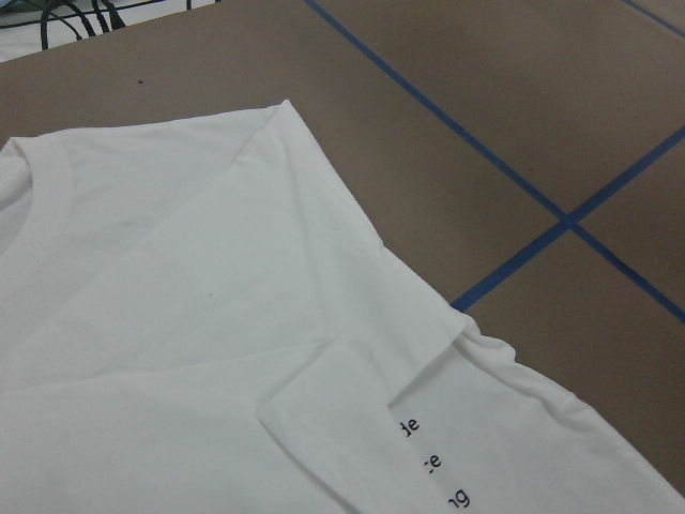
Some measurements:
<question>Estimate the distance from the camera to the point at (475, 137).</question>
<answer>It's about 0.453 m away.</answer>
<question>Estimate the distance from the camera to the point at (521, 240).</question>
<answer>It's about 0.392 m away.</answer>
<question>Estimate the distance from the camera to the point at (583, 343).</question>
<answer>It's about 0.348 m away.</answer>
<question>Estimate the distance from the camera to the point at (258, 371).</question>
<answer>It's about 0.305 m away.</answer>
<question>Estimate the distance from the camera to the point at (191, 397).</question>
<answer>It's about 0.291 m away.</answer>
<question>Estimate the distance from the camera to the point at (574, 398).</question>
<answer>It's about 0.314 m away.</answer>
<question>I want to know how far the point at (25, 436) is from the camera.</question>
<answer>I'd say 0.268 m.</answer>
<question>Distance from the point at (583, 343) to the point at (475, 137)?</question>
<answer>Estimated: 0.205 m.</answer>
